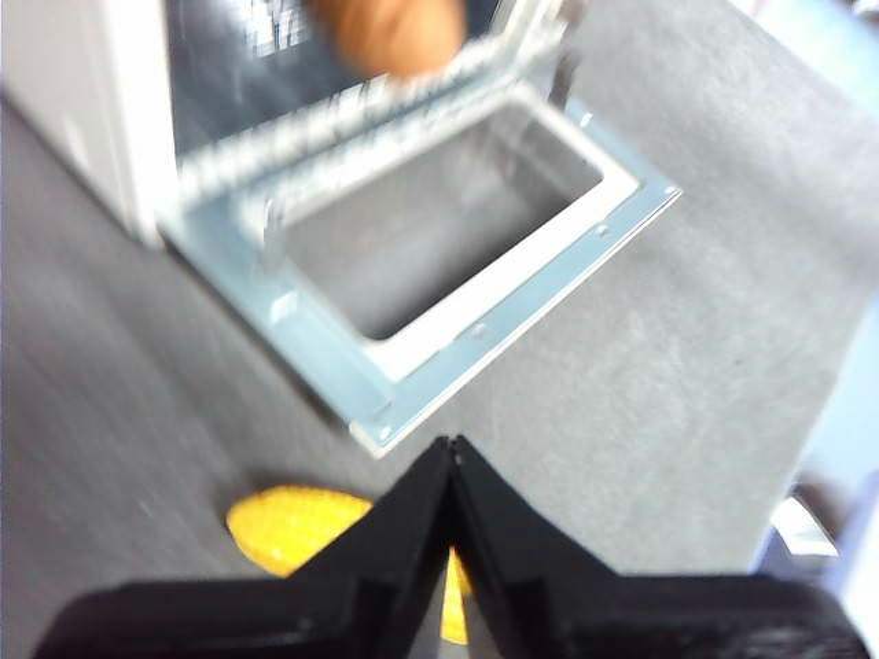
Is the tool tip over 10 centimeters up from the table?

Yes

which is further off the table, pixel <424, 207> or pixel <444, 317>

Pixel <444, 317> is higher.

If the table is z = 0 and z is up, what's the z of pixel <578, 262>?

Its height is 4.6 centimeters.

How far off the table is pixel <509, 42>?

Its height is 4.8 centimeters.

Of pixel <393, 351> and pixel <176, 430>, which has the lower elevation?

It's pixel <176, 430>.

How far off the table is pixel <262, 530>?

It's 3.2 centimeters up.

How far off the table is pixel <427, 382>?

Its height is 4.6 centimeters.

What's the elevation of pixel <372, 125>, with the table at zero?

It's 3.7 centimeters up.

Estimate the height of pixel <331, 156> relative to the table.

It's 3.7 centimeters up.

